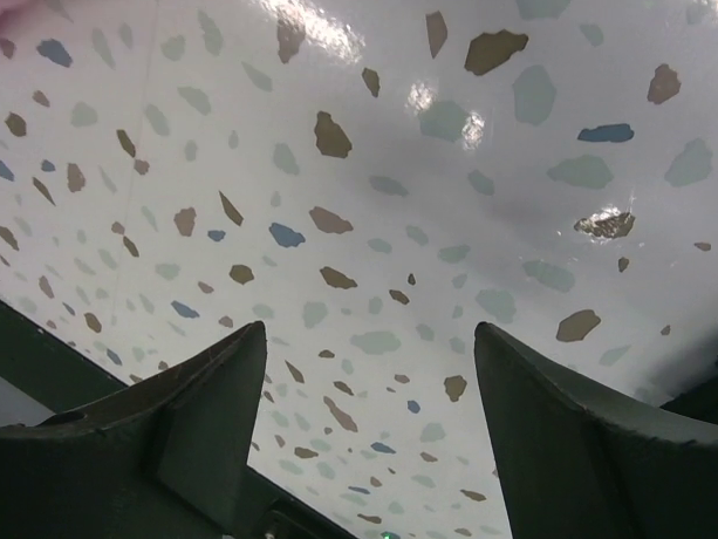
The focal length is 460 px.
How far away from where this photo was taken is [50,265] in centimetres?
31.3

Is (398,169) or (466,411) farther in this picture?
(466,411)

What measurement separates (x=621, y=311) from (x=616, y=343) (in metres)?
0.017

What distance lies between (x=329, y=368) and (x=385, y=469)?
87 millimetres

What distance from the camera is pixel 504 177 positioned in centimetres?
16.9

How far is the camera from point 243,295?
25.7cm

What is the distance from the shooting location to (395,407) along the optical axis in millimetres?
260

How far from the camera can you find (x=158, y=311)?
0.968 ft

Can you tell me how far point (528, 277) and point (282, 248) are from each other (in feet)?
0.379

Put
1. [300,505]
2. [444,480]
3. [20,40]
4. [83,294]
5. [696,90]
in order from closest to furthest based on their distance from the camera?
[696,90] → [20,40] → [444,480] → [83,294] → [300,505]

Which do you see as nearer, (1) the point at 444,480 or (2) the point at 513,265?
(2) the point at 513,265

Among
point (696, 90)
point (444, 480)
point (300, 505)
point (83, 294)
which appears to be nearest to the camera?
point (696, 90)

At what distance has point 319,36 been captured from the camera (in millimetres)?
168

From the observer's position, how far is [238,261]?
0.245 metres

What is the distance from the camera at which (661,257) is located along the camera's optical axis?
162 millimetres

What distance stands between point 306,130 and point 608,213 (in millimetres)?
120

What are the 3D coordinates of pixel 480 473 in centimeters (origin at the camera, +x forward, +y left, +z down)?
(26.3, -7.1, 11.9)

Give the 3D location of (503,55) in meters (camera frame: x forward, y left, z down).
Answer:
(0.149, -0.047, -0.069)

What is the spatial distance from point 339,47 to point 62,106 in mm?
154

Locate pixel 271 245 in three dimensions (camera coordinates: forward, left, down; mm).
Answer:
(230, 43, -12)

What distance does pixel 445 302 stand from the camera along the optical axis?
0.209 metres

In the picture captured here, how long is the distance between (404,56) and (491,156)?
0.152ft

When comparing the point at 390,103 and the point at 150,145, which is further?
the point at 150,145
